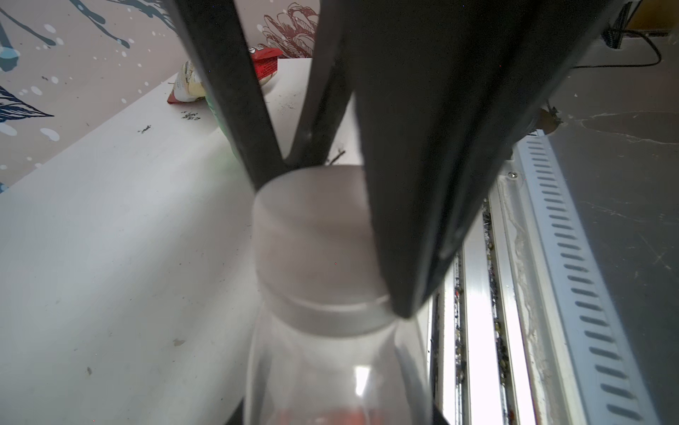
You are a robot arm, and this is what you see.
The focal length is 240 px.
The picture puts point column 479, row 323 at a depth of 20.4 cm.
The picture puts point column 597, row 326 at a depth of 19.0 cm.
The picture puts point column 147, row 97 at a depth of 60.1 cm.
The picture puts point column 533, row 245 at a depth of 23.8 cm.
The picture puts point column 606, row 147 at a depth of 30.3 cm.
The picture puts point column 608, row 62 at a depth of 42.3 cm.
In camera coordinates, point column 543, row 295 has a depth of 20.9 cm.
